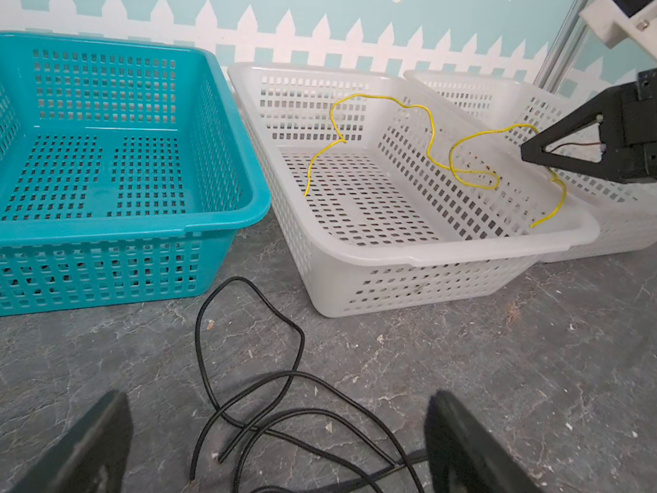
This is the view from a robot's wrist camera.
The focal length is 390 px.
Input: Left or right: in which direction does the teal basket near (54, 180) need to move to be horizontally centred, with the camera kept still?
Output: right
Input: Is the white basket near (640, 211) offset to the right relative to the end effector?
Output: yes
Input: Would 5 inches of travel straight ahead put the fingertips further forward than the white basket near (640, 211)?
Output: no
